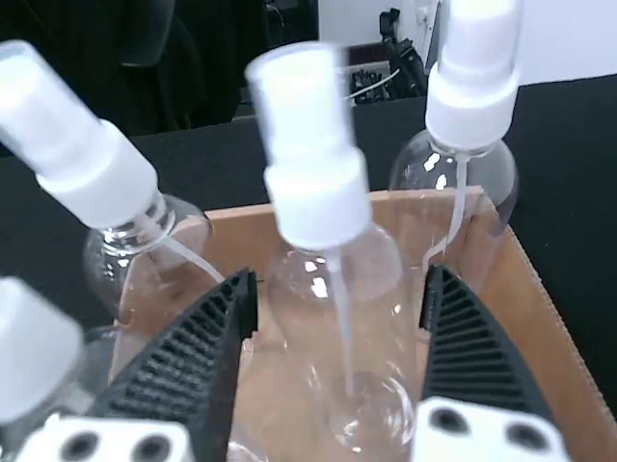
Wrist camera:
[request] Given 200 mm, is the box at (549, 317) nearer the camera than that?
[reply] yep
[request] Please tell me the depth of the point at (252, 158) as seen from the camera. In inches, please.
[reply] ~11.4 in
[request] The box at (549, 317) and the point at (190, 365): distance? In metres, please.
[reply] ~0.116 m
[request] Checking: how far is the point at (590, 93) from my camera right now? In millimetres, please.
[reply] ~291 mm
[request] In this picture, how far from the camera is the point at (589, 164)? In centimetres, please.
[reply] ~25.3 cm
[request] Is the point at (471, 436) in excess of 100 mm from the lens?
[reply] nope
